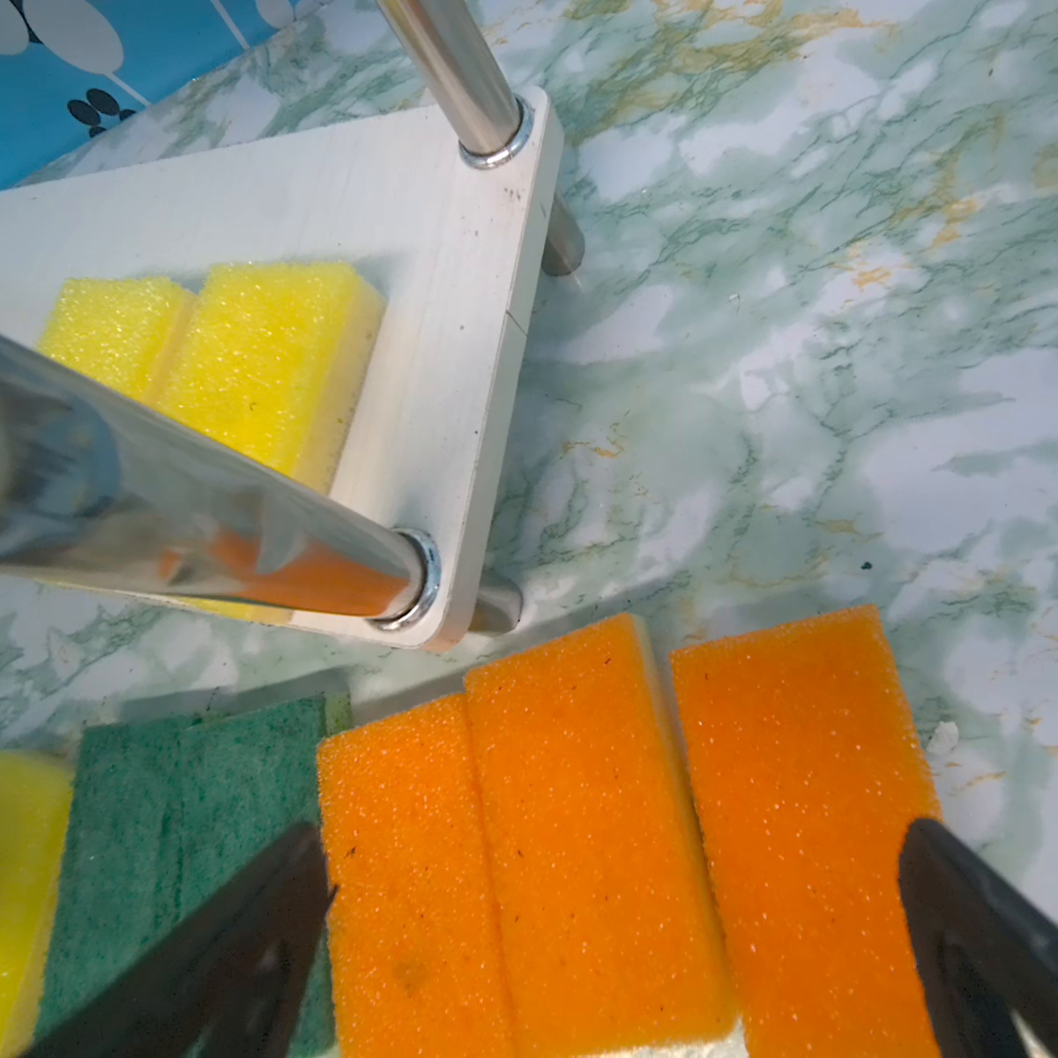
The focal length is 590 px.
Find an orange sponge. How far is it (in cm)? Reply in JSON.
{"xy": [607, 916], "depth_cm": 18.1}
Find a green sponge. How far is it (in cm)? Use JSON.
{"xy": [189, 787], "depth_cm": 24.7}
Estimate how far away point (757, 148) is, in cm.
26.3
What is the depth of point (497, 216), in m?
0.213
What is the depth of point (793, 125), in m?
0.260
